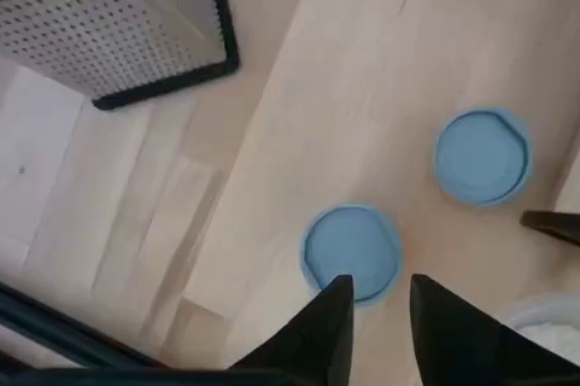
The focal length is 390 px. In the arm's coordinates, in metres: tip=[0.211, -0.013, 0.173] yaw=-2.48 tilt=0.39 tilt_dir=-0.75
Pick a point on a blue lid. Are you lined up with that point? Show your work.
Blue lid: pixel (352, 249)
Going straight down, the gripper lands at: (374, 259)
Error right in the picture ≈ -0.014 m
Error up in the picture ≈ 0.006 m
Picture right, in the arm's axes = (cos(yaw), sin(yaw)) = (cos(-2.48), sin(-2.48)) = (-0.789, -0.614)
Picture up, in the arm's axes = (-sin(yaw), cos(yaw)) = (0.614, -0.789)
Move = error right * picture right + error up * picture up = -0.014 * (-0.789, -0.614) + 0.006 * (0.614, -0.789) = (0.015, 0.004) m
Goal = tip + move = (0.211, -0.013) + (0.015, 0.004) = (0.226, -0.009) m
Distance to move = sqrt(0.015^2 + 0.004^2) = 0.016 m
Lined up (within 0.02 m)? 0.016 < 0.02, so yes
